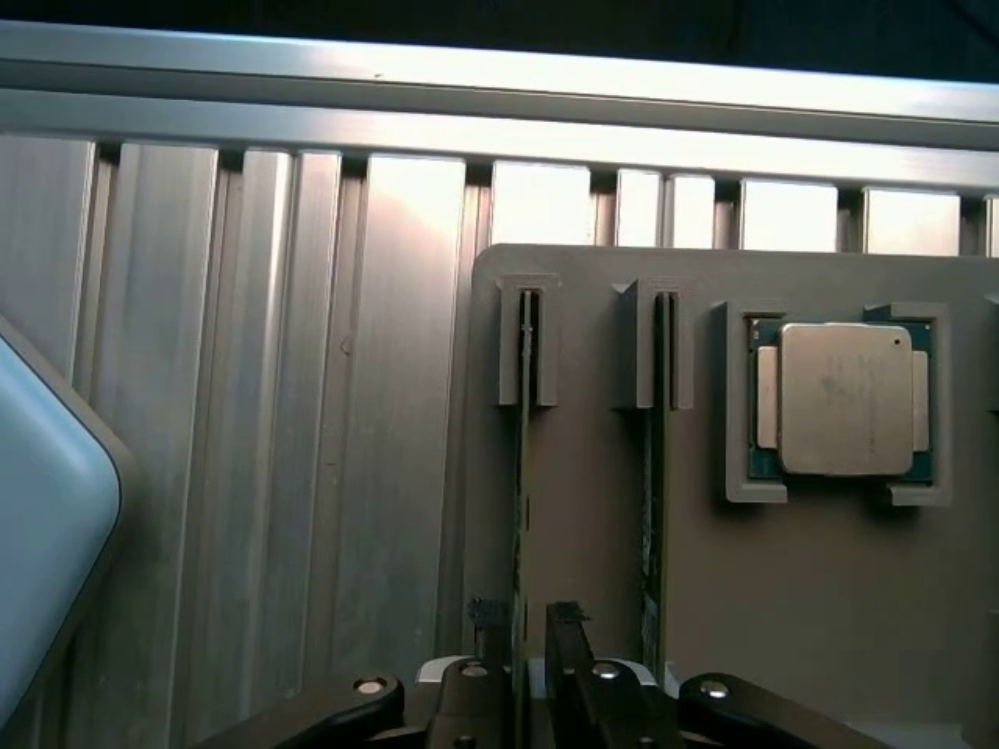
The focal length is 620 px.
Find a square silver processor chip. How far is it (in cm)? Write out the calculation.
Pixel: (845, 373)
Edge pixels: (846, 325), (846, 476)
Apparent size = 476 - 325 = 151 px
Physical size ≈ 4.2 cm
Depth = focal length × physical size / apparent size = 620 × 4.2 / 151 = 17.2 cm
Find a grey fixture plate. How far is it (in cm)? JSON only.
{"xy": [848, 601], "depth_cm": 18.2}
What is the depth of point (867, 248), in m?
0.20
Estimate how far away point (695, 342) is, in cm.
18.5
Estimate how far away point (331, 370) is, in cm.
19.3
